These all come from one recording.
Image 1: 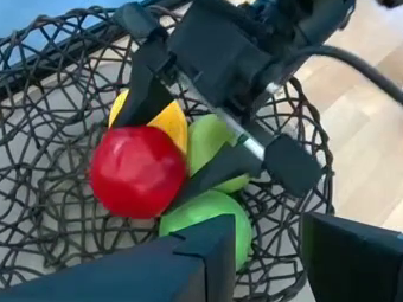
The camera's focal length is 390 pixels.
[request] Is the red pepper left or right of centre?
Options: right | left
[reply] left
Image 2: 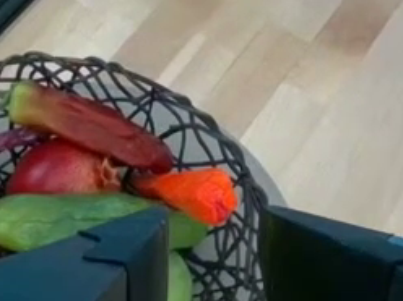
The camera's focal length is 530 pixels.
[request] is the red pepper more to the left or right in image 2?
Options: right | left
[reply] left
